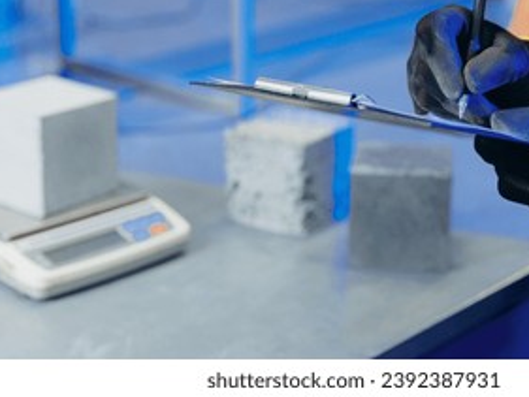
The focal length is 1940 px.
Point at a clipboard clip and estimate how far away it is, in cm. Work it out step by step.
Location: (311, 93)
Edge pixels: (255, 83), (373, 102)
Size in the image = sqrt((373 - 255)^2 + (102 - 83)^2) = 120 px
Real size ≈ 9.3 cm
Depth = focal length * real size / size in the image = 1940 * 9.3 / 120 = 150.3 cm
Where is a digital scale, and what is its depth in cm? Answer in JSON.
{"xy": [57, 239], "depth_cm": 184.6}
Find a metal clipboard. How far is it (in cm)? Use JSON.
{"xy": [356, 108], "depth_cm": 149.5}
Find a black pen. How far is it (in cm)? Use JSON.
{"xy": [477, 15], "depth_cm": 160.2}
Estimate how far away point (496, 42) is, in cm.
163.4
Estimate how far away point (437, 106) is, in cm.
162.4
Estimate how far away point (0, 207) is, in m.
1.898
